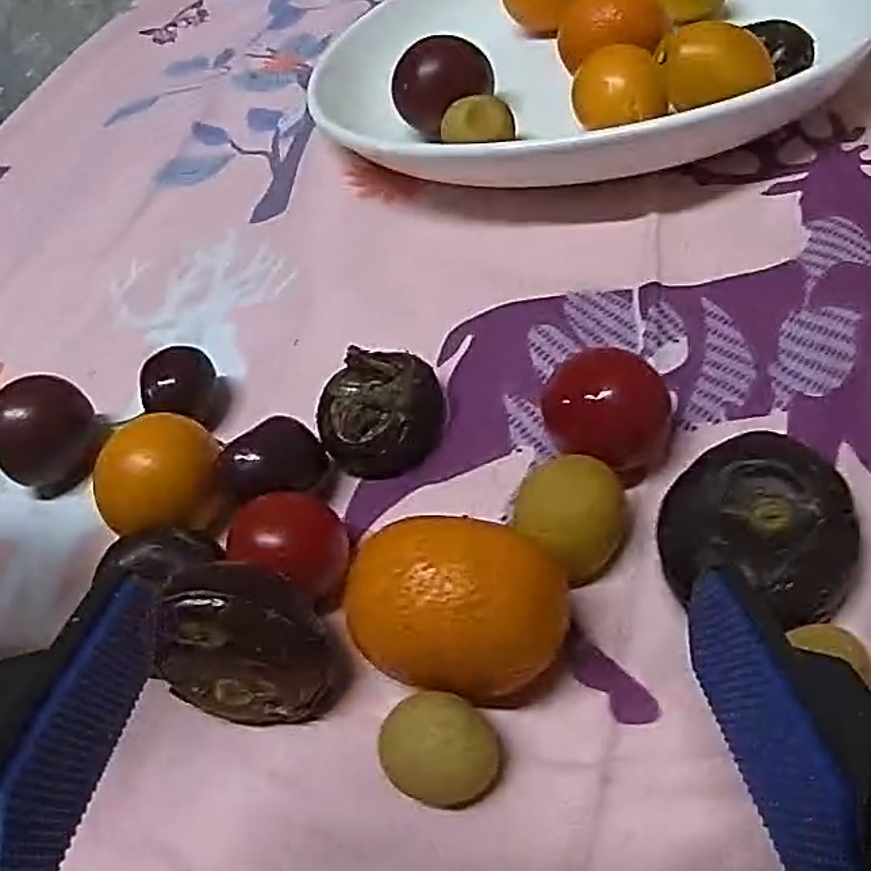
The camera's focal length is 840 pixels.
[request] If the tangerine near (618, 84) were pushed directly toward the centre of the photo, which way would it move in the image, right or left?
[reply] Left
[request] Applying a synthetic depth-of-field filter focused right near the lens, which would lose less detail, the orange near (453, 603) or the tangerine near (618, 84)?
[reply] The orange
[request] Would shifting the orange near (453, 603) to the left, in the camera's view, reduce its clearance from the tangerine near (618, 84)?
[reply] No
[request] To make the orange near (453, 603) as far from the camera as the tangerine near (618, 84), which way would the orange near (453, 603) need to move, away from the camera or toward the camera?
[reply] Away from the camera
